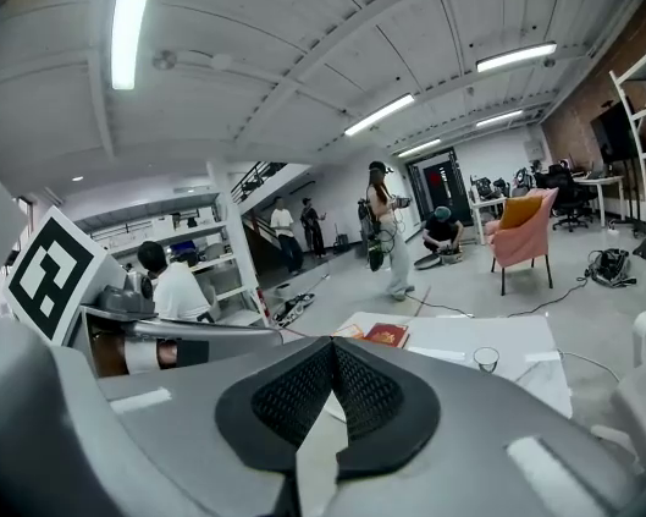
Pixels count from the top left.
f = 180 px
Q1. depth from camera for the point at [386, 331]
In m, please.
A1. 0.779

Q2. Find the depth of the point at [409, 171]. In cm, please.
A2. 555.5

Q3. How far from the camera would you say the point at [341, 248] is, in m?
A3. 5.295

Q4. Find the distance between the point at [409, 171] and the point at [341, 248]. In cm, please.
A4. 365.7

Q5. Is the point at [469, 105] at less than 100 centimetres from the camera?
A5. No.

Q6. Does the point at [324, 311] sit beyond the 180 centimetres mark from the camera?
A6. Yes.

